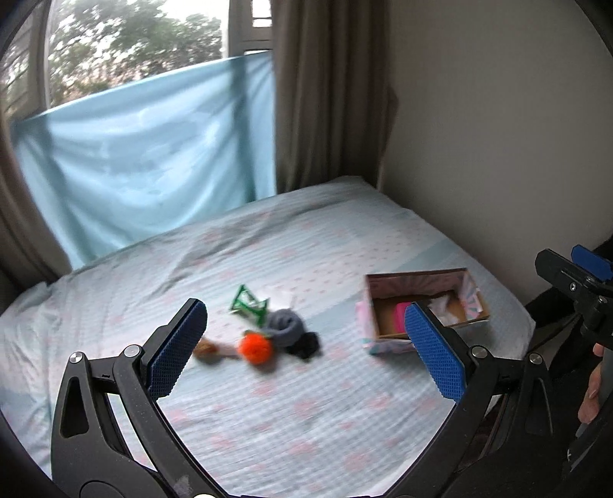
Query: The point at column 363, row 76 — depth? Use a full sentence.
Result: The picture puts the point at column 363, row 76 at a depth of 85.1 cm.
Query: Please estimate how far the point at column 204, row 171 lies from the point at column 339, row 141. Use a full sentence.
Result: The estimated distance from the point at column 339, row 141 to the point at column 204, row 171 is 60.7 cm.
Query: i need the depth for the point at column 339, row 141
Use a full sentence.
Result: In camera coordinates, the point at column 339, row 141 has a depth of 99.3 cm.
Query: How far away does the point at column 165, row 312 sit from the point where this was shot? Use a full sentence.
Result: The picture puts the point at column 165, row 312 at a depth of 56.7 cm.
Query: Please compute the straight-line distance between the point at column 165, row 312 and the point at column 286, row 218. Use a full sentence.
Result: The point at column 165, row 312 and the point at column 286, row 218 are 52.7 cm apart.
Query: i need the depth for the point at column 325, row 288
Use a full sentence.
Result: The estimated depth of the point at column 325, row 288 from the camera is 66.5 cm.
